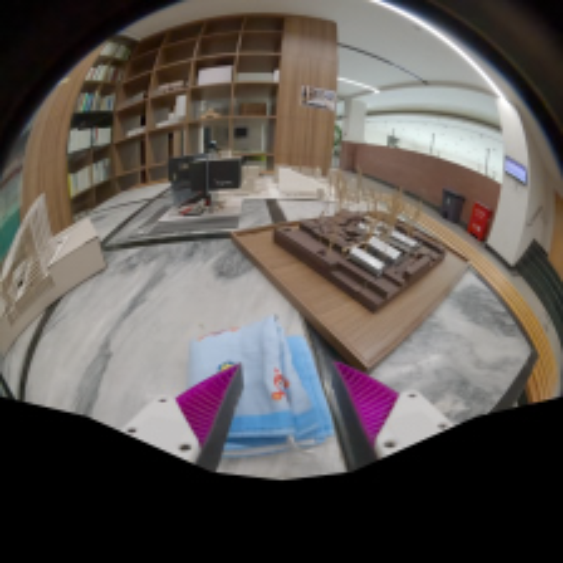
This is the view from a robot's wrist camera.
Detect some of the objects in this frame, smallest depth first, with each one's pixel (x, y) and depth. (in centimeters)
1. blue folded towel: [282, 400], 16.6 cm
2. wooden board: [363, 338], 28.7 cm
3. brown architectural model: [373, 255], 42.3 cm
4. white architectural model: [290, 182], 102.4 cm
5. black trash bin: [453, 202], 266.9 cm

